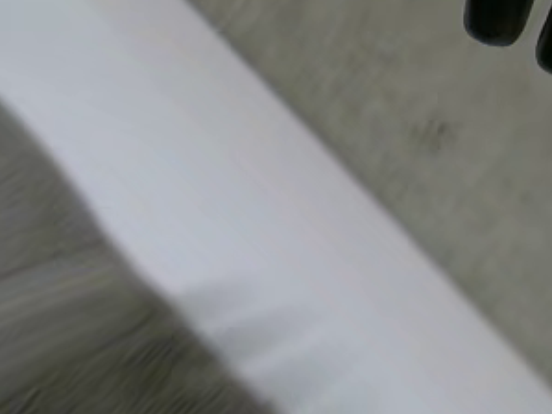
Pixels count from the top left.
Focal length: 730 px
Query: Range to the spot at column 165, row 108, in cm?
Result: The camera is 46.7cm from the spot at column 165, row 108.
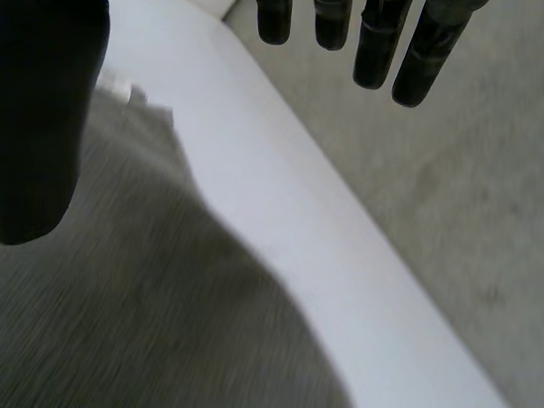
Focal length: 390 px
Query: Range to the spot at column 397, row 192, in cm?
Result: The camera is 63.2cm from the spot at column 397, row 192.
